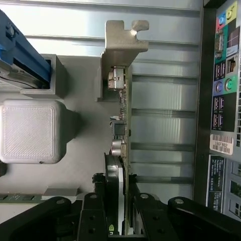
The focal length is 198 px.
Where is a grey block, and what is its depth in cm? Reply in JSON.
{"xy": [32, 130], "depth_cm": 8.4}
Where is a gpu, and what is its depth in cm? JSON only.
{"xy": [121, 131], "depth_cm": 14.6}
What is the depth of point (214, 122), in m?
0.21
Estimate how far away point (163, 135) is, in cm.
23.1
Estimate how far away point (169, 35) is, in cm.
22.8
